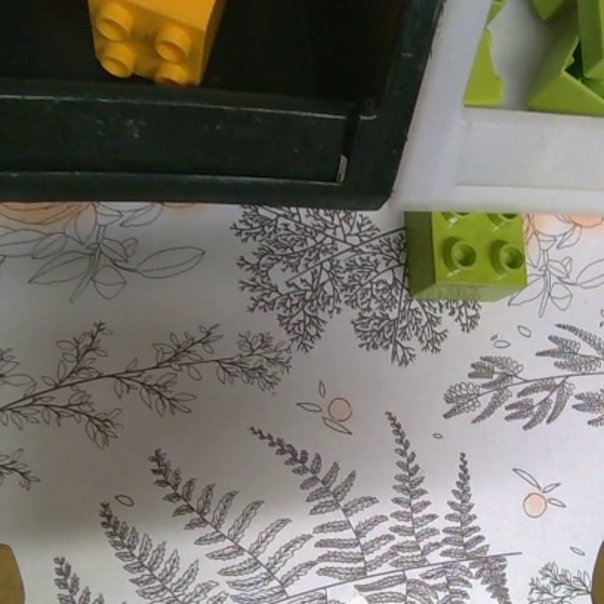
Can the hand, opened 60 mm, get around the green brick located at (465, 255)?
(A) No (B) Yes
B
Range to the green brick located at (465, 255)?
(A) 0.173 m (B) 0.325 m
A
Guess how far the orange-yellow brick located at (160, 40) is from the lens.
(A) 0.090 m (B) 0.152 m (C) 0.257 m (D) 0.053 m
B
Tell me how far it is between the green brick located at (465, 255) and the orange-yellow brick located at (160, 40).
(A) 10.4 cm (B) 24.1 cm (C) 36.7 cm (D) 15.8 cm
A
